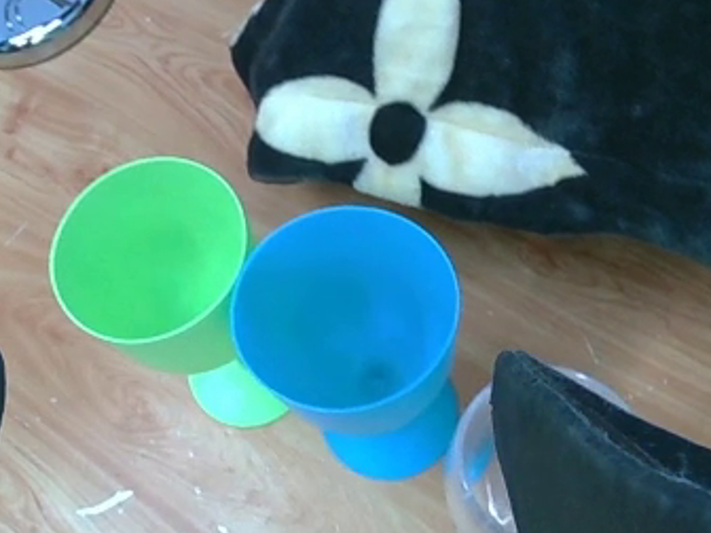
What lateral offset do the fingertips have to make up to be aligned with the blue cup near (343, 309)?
Looks like 0.034 m to the right.

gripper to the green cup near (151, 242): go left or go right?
Left, as far as I can tell.

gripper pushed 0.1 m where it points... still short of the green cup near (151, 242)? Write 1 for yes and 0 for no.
1

